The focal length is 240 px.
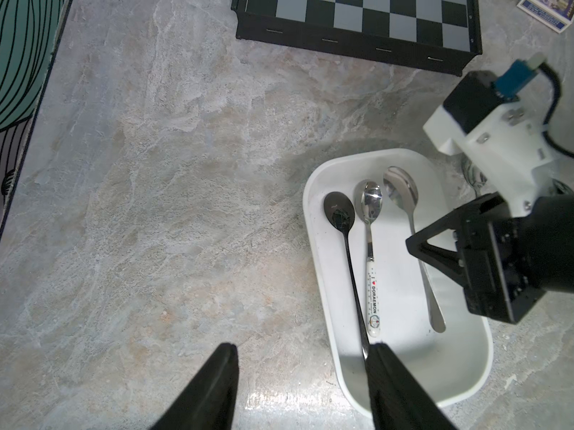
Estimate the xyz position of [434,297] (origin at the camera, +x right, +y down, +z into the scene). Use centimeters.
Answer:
(18.0, 9.5, 28.0)

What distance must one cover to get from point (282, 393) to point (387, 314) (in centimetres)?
14.9

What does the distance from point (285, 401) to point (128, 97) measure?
41.1 centimetres

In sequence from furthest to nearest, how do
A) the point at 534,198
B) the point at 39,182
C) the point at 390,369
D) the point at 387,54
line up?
the point at 387,54 → the point at 39,182 → the point at 534,198 → the point at 390,369

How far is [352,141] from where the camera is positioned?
1.117ft

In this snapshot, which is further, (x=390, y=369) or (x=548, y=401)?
(x=548, y=401)

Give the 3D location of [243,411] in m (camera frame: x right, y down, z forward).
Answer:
(-0.047, 0.202, 0.266)

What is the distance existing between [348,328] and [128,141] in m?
0.356

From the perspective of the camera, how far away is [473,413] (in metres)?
0.269

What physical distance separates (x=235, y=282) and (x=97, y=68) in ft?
1.106

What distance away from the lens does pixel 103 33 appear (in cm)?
36.8

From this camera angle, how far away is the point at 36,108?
340mm

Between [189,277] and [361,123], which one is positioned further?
[361,123]

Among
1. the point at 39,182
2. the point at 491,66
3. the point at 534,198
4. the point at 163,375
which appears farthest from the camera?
the point at 491,66

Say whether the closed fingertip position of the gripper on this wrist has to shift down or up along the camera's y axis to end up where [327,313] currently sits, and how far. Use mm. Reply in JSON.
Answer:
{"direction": "down", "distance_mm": 37}

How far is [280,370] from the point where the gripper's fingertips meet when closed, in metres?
0.214

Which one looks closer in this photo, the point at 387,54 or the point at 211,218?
the point at 211,218

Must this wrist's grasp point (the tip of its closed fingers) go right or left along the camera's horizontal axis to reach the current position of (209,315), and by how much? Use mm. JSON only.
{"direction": "left", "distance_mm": 95}

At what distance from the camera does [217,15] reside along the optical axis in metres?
0.378

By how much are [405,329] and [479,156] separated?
0.679ft

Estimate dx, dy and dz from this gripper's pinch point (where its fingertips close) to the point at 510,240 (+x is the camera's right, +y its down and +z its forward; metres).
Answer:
(0.149, -0.035, 0.063)

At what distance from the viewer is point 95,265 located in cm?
29.6

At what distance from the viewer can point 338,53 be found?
1.201ft

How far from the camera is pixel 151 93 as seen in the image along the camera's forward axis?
346 mm

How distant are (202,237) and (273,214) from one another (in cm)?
9.1

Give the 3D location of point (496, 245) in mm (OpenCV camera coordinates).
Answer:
(144, 20, 155)

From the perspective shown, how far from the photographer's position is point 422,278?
29.6 cm
